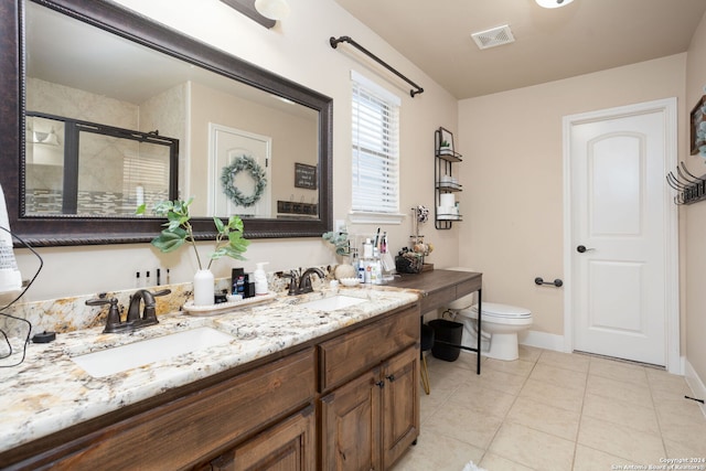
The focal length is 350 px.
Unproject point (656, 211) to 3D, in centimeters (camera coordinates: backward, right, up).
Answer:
(-294, 252, 20)

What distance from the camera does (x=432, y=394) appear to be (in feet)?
8.19

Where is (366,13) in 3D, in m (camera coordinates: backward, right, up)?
(-2.32, 0.09, 1.45)

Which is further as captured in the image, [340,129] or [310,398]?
[340,129]

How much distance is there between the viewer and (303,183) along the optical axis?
6.51ft

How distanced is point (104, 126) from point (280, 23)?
1083mm

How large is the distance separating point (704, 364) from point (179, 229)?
321cm

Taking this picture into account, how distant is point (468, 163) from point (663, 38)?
1.75m

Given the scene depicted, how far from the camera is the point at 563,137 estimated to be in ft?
10.9

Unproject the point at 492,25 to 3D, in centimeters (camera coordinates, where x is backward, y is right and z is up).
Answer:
(-244, 96, 144)

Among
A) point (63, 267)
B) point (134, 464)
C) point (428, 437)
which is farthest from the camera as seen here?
point (428, 437)

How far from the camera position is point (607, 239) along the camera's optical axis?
3180 millimetres

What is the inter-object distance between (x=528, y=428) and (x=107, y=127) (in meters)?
2.55

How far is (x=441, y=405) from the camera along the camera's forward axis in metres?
2.34

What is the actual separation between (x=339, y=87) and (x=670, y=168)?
276 centimetres

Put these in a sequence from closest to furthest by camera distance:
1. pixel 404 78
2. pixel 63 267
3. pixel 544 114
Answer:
pixel 63 267 < pixel 404 78 < pixel 544 114

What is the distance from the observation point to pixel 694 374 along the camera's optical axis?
8.32 ft

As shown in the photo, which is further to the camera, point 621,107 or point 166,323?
point 621,107

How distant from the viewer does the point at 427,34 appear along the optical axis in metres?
2.56

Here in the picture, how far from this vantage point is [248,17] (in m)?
1.69

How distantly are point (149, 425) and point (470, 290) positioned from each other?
229cm

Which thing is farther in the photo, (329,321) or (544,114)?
(544,114)

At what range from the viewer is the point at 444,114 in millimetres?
3582
